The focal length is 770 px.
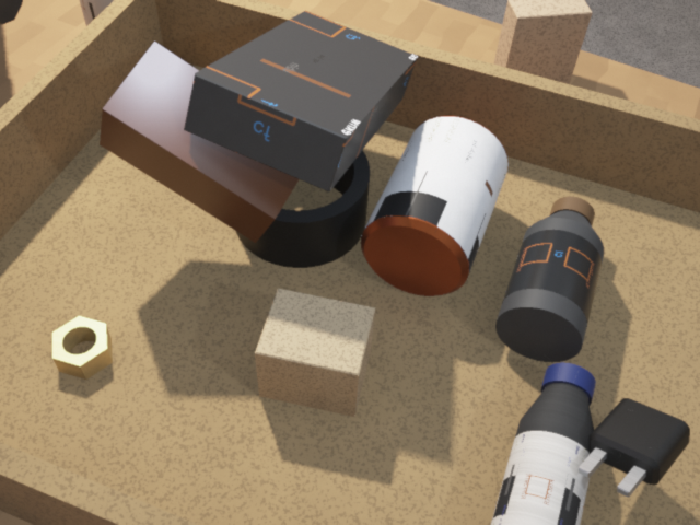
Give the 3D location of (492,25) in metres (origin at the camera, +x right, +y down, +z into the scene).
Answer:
(0.136, -0.226, 0.729)

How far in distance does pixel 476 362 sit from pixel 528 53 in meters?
0.287

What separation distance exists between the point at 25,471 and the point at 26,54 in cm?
43.9

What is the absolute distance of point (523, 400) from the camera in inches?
18.81

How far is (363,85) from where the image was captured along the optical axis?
0.476 m

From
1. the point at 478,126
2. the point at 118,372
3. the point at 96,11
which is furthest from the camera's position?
the point at 96,11

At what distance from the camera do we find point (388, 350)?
497mm

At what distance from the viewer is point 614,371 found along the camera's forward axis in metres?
0.494

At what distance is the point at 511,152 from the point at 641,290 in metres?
0.151

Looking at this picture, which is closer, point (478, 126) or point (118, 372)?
point (118, 372)

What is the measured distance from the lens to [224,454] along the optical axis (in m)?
0.449

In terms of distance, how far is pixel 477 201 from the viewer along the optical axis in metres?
0.497

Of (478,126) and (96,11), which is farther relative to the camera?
(96,11)

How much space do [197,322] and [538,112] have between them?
0.958ft

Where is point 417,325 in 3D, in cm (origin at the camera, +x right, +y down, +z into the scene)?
(4.5, 4.2, 51.0)

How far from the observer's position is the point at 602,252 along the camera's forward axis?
504 millimetres

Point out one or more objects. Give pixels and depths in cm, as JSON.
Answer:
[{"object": "charger", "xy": [637, 444], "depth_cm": 39.8}, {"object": "box", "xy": [314, 351], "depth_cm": 43.4}, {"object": "bottle", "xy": [552, 284], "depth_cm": 46.7}]

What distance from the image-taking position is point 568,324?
45.7cm
